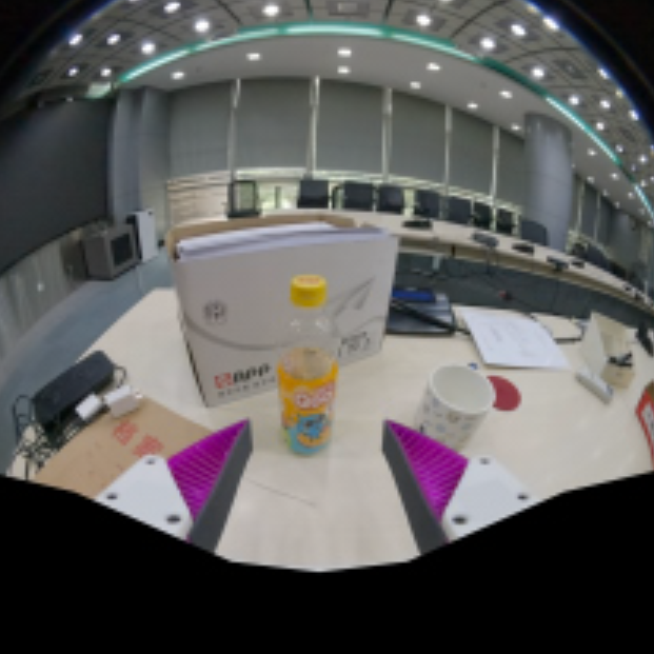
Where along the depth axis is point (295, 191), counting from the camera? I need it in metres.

4.48 meters

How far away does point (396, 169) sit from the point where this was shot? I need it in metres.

4.52 meters

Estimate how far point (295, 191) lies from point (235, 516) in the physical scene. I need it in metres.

5.02 meters

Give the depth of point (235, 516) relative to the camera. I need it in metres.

0.23 meters

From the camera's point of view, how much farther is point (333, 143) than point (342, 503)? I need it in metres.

3.88 meters

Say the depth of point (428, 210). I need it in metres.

4.48 meters

